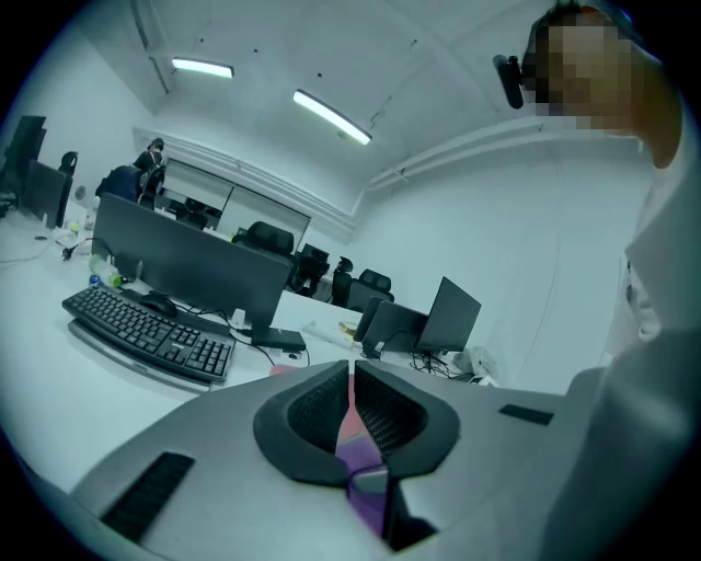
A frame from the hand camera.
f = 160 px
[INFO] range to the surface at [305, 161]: 9.1 feet
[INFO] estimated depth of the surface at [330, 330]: 2.5 feet
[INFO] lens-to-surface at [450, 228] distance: 5.5 feet
